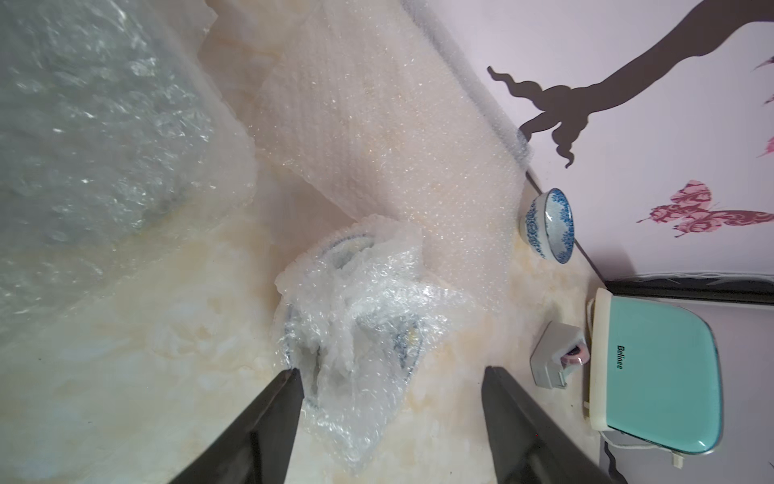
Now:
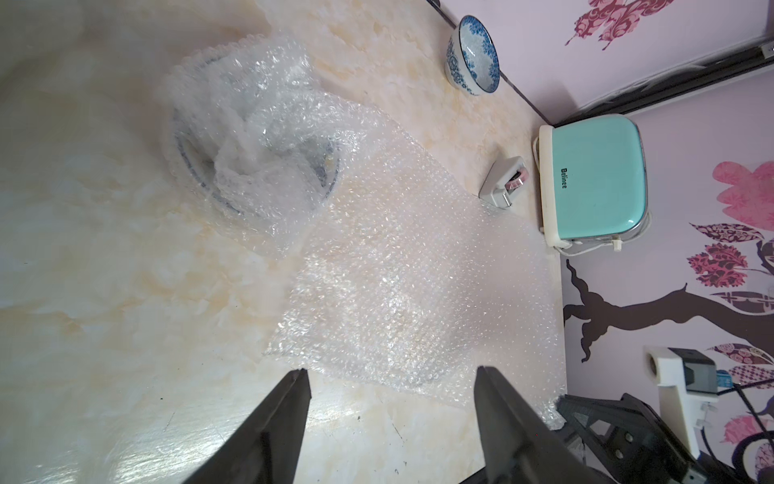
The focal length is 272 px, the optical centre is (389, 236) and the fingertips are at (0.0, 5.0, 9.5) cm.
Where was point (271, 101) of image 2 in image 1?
[379, 290]
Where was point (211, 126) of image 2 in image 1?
[322, 327]
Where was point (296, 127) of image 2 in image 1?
[391, 310]
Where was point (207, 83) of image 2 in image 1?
[329, 276]
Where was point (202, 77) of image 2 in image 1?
[326, 269]
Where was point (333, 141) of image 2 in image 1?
[420, 320]
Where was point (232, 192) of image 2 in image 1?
[329, 416]
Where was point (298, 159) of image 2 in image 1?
[383, 333]
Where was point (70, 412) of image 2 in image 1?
out of view
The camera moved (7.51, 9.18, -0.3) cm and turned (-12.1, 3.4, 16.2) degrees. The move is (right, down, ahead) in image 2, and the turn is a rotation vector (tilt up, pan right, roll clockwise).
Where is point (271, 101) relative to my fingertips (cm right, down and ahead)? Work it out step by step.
In image 1: (379, 290)
Lens distortion: small, but non-square pixels can throw off triangulation
Depth by eye ≈ 20.8 cm
Right of the camera ≈ -9.0 cm
Down from the camera ≈ -9.7 cm
From the fingertips = (right, down, depth) − fingertips = (-9.0, -9.7, 20.8) − (0.0, 5.0, 9.5) = (-9.0, -14.7, 11.3) cm
Between the fingers? no
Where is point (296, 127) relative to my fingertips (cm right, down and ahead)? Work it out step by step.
In image 1: (391, 310)
Lens distortion: small, but non-square pixels can throw off triangulation
Depth by eye ≈ 22.2 cm
Right of the camera ≈ -7.6 cm
Down from the camera ≈ -8.3 cm
From the fingertips = (right, down, depth) − fingertips = (-7.6, -8.3, 22.2) − (0.0, 5.0, 9.5) = (-7.6, -13.3, 12.7) cm
Between the fingers? no
